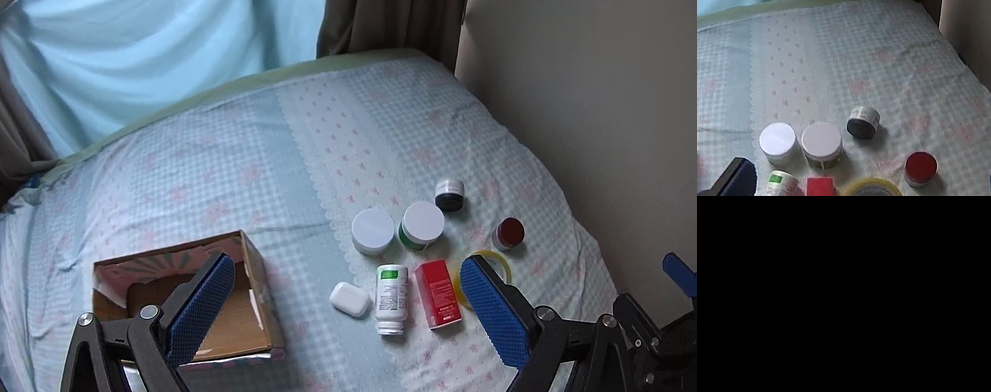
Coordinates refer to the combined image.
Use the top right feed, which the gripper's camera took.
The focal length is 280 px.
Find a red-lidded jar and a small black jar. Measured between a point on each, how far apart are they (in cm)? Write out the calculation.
Red-lidded jar: at (921, 168), depth: about 43.1 cm
Small black jar: at (863, 121), depth: about 48.3 cm
Offset across the image: about 11.7 cm
Depth offset = 48.3 - 43.1 = 5.2 cm
Straight-line distance = sqrt(offset across the image^2 + depth offset^2) = sqrt(11.7^2 + 5.2^2) = 12.8 cm
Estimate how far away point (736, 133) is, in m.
0.505
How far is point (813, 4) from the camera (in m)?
0.818
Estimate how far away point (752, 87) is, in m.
0.588
